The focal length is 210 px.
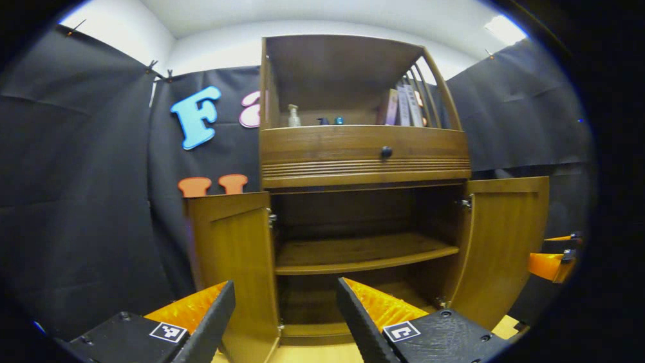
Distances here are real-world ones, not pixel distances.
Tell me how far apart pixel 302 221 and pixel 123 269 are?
2.520 ft

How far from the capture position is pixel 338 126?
439 millimetres

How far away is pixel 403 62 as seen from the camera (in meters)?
0.608

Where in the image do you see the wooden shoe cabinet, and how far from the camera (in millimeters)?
(363, 157), 434 millimeters

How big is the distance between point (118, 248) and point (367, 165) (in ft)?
2.982

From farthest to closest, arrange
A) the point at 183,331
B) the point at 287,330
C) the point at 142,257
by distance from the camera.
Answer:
the point at 142,257, the point at 287,330, the point at 183,331

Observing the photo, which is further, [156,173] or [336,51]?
[156,173]

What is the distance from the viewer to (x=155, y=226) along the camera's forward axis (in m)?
0.702

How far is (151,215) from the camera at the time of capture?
0.704m

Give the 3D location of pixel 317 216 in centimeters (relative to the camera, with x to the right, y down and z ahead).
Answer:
(-1.6, 14.6, 74.7)

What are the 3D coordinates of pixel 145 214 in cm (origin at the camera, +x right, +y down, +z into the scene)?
(-74.9, 14.8, 62.8)

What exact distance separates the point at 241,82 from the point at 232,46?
41.2cm

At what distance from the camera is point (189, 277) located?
73.0 cm

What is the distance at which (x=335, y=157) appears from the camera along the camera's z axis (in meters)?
0.430

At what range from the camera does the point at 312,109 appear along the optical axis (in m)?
0.777

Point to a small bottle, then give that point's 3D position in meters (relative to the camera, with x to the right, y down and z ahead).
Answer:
(293, 115), at (-0.099, -0.279, 0.723)

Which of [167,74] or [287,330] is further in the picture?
[167,74]

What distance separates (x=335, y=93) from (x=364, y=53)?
0.254 m

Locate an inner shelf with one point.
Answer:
(360, 254)

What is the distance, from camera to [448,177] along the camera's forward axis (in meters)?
0.442
